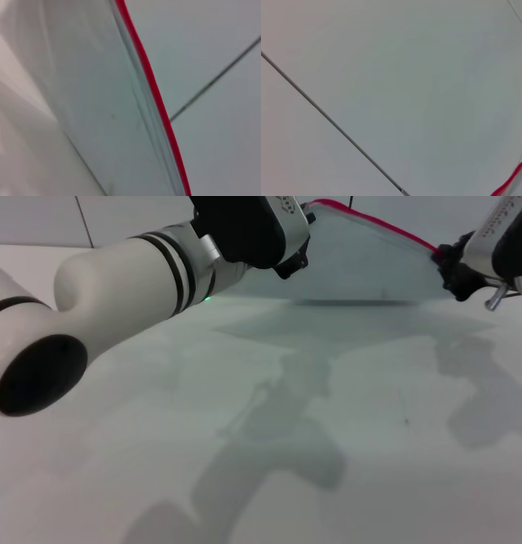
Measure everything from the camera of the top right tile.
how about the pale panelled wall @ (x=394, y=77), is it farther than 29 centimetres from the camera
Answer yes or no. yes
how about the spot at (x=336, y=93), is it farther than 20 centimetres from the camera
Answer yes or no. yes
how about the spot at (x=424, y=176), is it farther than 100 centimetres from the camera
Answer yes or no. no
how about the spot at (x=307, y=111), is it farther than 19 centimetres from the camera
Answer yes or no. yes
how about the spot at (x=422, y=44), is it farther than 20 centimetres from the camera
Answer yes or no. yes
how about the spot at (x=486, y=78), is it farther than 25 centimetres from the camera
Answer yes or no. yes
